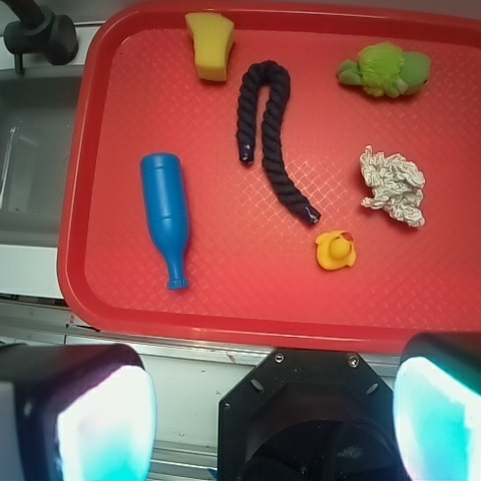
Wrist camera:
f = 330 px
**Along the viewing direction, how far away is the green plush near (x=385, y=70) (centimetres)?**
About 27.8 centimetres from the camera.

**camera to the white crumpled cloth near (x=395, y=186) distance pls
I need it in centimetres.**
About 26.0 centimetres from the camera.

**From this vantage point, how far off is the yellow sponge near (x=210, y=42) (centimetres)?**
About 28.5 centimetres from the camera.

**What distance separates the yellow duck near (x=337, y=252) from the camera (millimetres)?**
Looks like 277 millimetres.

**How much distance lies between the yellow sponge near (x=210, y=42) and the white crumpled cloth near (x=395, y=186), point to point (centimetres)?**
Best guess: 20.3 centimetres.

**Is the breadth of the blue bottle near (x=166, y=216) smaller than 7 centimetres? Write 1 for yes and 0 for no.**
1

